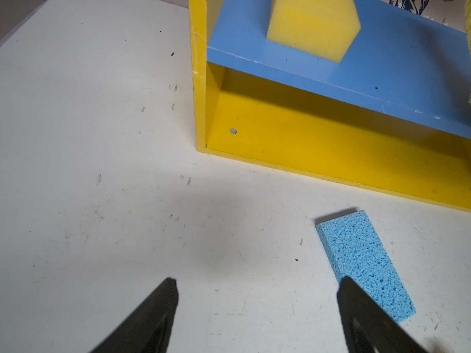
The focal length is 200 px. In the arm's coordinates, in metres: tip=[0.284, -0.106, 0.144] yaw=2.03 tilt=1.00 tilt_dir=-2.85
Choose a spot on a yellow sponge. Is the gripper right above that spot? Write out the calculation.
Yellow sponge: pixel (313, 26)
Spot straight below the gripper: (225, 288)
Gap right in the image ≈ 0.040 m
Gap up in the image ≈ 0.172 m
Image right, in the arm's axes = (cos(yaw), sin(yaw)) = (cos(2.03), sin(2.03)) = (-0.443, 0.896)
Image up, in the arm's axes = (-sin(yaw), cos(yaw)) = (-0.896, -0.443)
Move = gap right × image right + gap up × image up = 0.040 × (-0.443, 0.896) + 0.172 × (-0.896, -0.443) = (-0.172, -0.040) m
New position = tip + move = (0.284, -0.106) + (-0.172, -0.040) = (0.112, -0.146) m
Distance to move = √((-0.172)² + (-0.040)²) = 0.177 m
Lined up (within 0.02 m)? 0.177 ≥ 0.02, so no
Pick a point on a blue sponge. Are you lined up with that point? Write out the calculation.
Blue sponge: pixel (358, 258)
Spot straight below the gripper: (225, 288)
Gap right in the image ≈ 0.158 m
Gap up in the image ≈ 0.030 m
Image right, in the arm's axes = (cos(yaw), sin(yaw)) = (cos(2.03), sin(2.03)) = (-0.443, 0.896)
Image up, in the arm's axes = (-sin(yaw), cos(yaw)) = (-0.896, -0.443)
Move = gap right × image right + gap up × image up = 0.158 × (-0.443, 0.896) + 0.030 × (-0.896, -0.443) = (-0.097, 0.128) m
New position = tip + move = (0.284, -0.106) + (-0.097, 0.128) = (0.187, 0.022) m
Distance to move = √((-0.097)² + 0.128²) = 0.161 m
Lined up (within 0.02 m)? 0.161 ≥ 0.02, so no
